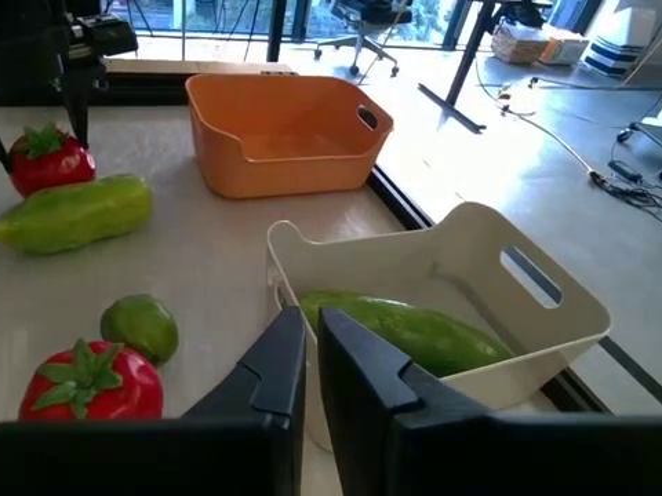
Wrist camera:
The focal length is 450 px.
**Question:** With one ping from a sonar on the camera, would it pick up the echo off the cucumber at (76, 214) before the one off the red tomato at (84, 387)?
**Answer:** No

**Question:** A shout from the camera bounces off each object. Which of the cucumber or the red tomato at (84, 387) sends its echo back quicker?
**Answer:** The red tomato

